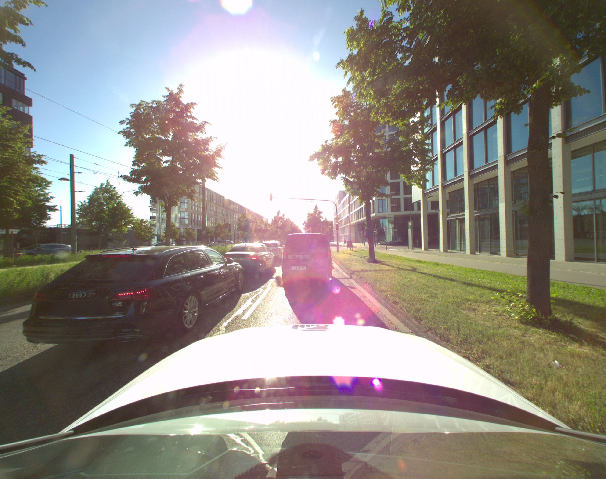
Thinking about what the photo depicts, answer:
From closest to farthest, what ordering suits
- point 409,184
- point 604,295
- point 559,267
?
point 604,295 → point 559,267 → point 409,184

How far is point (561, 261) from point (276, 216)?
203 ft

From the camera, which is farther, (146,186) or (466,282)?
(146,186)

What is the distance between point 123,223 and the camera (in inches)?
924

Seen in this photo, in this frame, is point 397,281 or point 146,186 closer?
point 397,281

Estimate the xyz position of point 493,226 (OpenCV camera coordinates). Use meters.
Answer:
(16.71, -0.99, 20.31)

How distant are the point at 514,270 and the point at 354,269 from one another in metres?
7.35

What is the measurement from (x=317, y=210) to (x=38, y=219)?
5531 cm

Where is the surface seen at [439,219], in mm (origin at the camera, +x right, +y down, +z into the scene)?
(14372, -2043, 24613)

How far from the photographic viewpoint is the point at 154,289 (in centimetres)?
322

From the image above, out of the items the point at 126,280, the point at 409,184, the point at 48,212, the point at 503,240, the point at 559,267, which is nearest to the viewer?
the point at 126,280

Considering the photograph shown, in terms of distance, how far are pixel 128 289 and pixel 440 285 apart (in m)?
7.30

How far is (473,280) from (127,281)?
8984 millimetres

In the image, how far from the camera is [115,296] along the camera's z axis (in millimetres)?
2970

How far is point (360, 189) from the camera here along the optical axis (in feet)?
43.9

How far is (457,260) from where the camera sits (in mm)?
15786

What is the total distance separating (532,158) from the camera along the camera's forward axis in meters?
3.76

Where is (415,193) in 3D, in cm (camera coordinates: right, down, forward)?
(1556, -627, 3256)

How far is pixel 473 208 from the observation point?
66.8ft

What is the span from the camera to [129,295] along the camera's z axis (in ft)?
10.1

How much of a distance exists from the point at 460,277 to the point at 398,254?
1593cm

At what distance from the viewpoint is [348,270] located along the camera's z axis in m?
10.5

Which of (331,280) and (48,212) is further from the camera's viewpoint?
(48,212)
